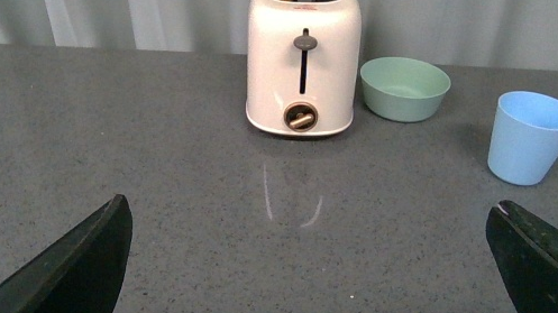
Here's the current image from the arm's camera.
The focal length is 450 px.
If you counted objects on each side of the photo's vertical midline, which side's count, left or right, would leave out the blue cup?
Left
If you numbered the cream toaster and the blue cup from right to left, which would get number 1: the blue cup or the cream toaster?
The blue cup
Which is nearer to bumping into the bottom border of the picture: the cream toaster or the blue cup?
The blue cup
